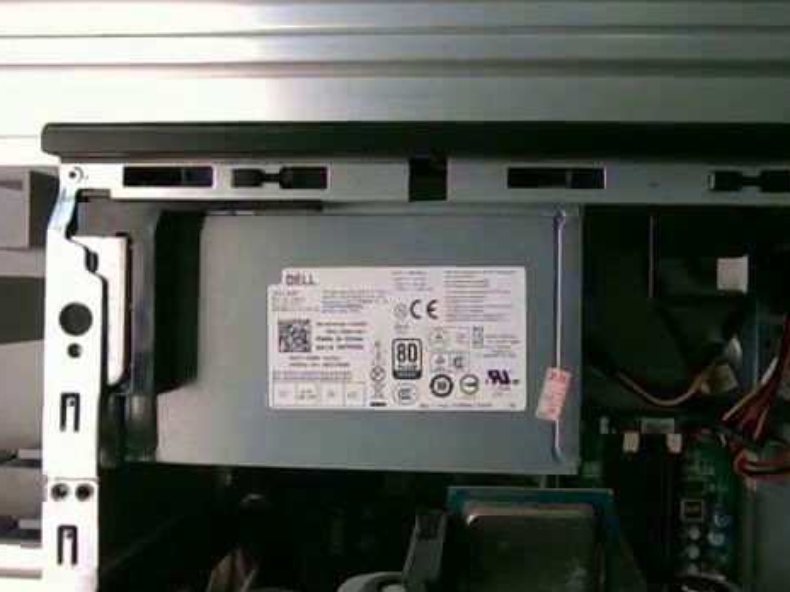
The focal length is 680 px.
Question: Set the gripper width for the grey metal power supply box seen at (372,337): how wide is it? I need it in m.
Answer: Around 0.08 metres

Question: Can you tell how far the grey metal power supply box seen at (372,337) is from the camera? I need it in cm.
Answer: Around 20 centimetres

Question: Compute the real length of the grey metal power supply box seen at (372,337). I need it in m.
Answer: Around 0.11 metres

